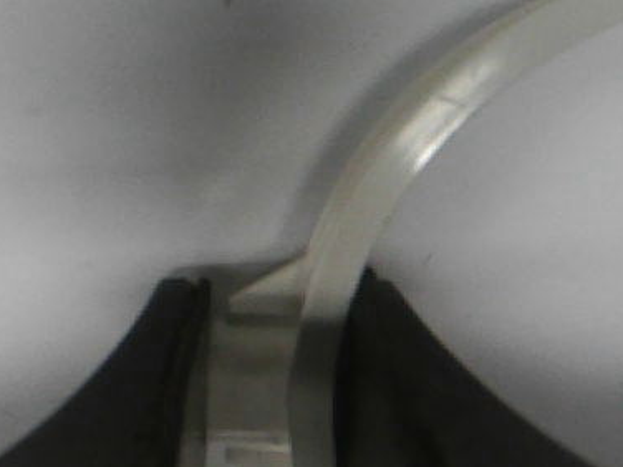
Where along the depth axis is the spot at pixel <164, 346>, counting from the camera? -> 99 mm
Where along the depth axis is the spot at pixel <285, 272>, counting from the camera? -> 123 mm
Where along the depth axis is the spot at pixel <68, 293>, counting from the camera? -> 121 mm
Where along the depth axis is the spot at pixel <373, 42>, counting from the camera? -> 124 mm
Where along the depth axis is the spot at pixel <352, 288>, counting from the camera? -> 115 mm
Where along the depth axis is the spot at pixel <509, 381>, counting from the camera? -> 137 mm
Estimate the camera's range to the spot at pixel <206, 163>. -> 122 mm
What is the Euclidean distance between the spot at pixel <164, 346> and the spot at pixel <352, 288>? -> 29 mm
